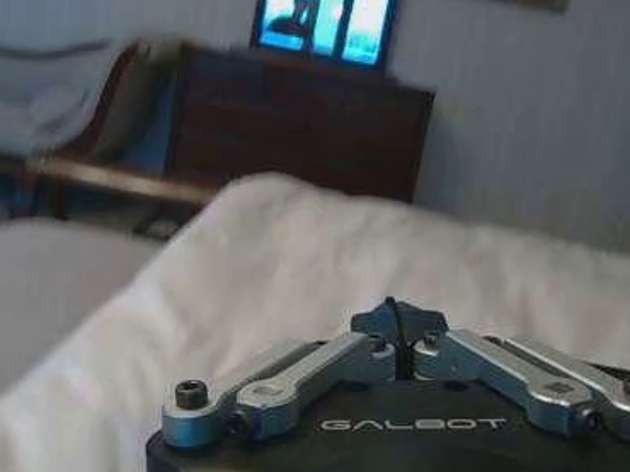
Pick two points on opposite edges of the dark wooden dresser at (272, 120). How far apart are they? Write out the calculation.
Physical span ~ 113.0 cm
Edges: (174, 110), (424, 137)
Span in pixels = sqrt((424 - 174)**2 + (137 - 110)**2) = 251 px
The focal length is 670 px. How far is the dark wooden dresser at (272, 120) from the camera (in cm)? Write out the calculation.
Depth = focal length * physical span / span in pixels = 670 * 113.0 / 251 = 301.6 cm
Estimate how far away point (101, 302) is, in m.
1.163
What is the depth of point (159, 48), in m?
2.790
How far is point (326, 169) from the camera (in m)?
3.055
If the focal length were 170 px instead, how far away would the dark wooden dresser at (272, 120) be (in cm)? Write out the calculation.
Depth = focal length * physical span / span in pixels = 170 * 113.0 / 251 = 76.5 cm
